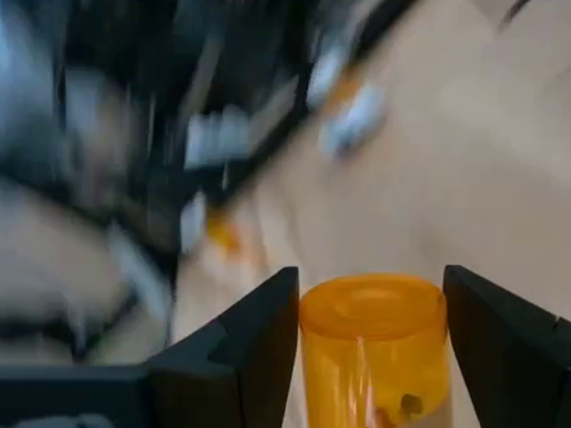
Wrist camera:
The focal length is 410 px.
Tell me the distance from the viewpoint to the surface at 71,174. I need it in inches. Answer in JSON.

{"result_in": 23.4}

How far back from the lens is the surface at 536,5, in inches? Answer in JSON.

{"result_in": 13.1}

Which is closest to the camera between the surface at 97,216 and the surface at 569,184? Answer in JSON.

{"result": "surface at 569,184"}

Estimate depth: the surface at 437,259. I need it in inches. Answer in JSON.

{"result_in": 10.7}

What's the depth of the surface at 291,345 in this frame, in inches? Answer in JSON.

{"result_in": 3.6}

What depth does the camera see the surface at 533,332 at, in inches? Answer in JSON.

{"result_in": 2.5}

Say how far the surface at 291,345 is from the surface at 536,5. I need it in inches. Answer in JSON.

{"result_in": 15.2}

